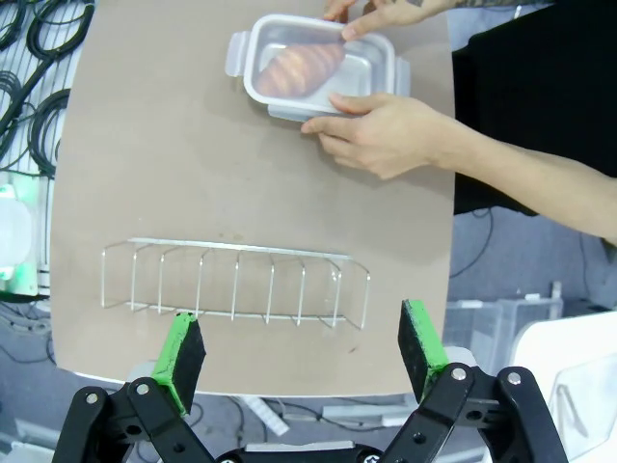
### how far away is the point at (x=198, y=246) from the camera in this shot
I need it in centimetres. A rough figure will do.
45 cm

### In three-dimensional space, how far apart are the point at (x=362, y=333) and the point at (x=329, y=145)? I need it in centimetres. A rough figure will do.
26 cm

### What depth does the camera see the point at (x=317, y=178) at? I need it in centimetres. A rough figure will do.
47 cm

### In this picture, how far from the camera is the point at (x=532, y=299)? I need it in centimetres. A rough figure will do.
155 cm

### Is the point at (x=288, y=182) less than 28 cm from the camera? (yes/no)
no

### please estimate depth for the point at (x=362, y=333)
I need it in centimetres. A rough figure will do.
48 cm

